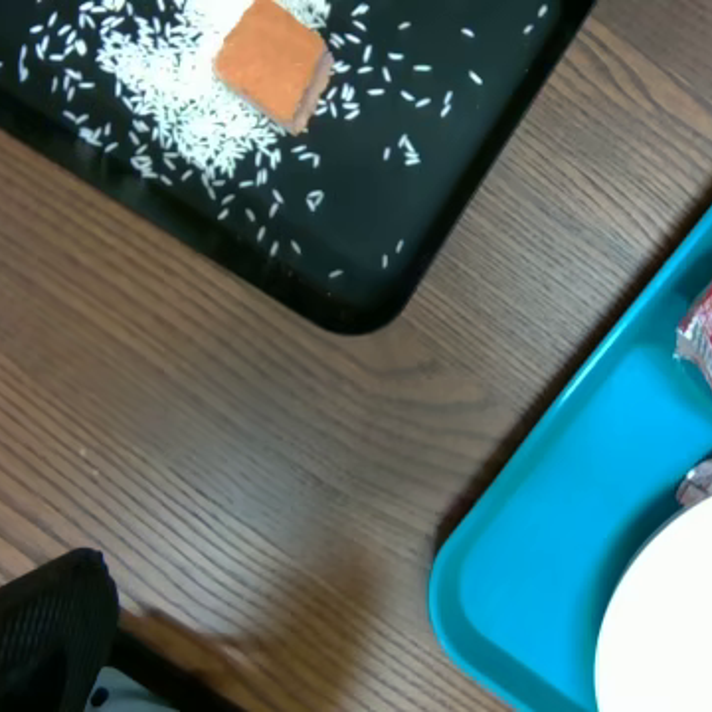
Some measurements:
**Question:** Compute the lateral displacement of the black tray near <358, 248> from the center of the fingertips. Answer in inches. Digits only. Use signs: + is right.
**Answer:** -1.1

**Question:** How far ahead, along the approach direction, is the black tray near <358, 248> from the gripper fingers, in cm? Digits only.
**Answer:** 21.0

